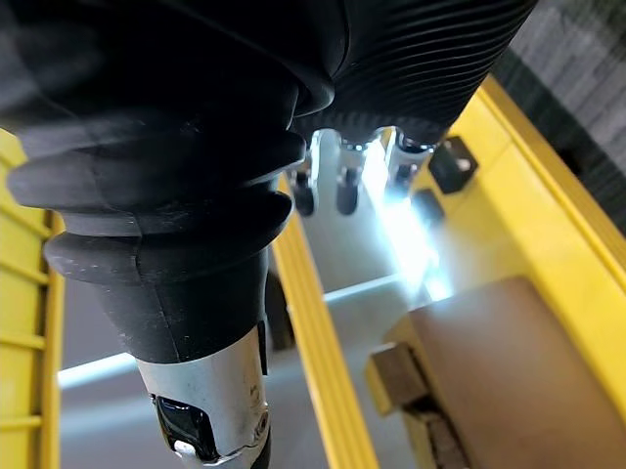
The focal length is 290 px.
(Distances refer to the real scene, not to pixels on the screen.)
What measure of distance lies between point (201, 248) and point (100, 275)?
0.074ft

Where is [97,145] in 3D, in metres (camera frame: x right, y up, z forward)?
(-0.038, 0.018, 0.053)

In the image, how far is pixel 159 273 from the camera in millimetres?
64

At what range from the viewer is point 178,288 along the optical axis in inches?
2.69

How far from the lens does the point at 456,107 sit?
0.360 ft

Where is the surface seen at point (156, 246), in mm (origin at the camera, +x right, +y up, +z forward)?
(-31, 0, 63)

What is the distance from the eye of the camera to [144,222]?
61mm

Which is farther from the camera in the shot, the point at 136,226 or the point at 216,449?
the point at 216,449

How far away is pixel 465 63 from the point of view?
0.09m

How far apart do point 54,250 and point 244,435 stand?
79 mm

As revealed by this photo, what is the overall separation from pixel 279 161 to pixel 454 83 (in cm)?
7.0

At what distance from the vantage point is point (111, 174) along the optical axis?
0.176 ft

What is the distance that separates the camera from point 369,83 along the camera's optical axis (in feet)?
0.31

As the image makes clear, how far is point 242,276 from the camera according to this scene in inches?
3.07

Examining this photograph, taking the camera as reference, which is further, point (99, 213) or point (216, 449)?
point (216, 449)

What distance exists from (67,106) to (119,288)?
0.04 meters

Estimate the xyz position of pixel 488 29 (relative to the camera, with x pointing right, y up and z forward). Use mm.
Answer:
(49, 58, 79)

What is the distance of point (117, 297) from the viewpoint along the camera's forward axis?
6.9 cm

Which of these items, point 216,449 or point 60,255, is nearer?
point 60,255

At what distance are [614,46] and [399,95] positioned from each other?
32.30 inches
